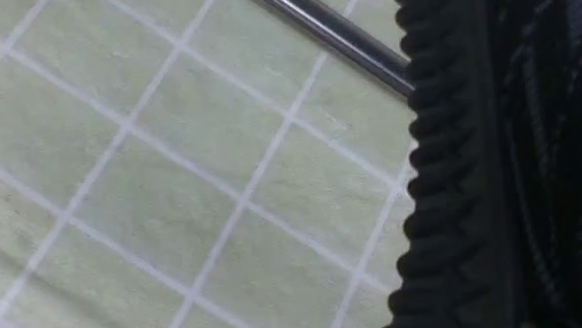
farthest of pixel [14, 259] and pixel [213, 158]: pixel [213, 158]
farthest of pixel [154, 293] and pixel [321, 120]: pixel [321, 120]
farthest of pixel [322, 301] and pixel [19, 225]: pixel [322, 301]
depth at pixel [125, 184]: 27 cm
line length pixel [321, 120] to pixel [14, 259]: 12 cm
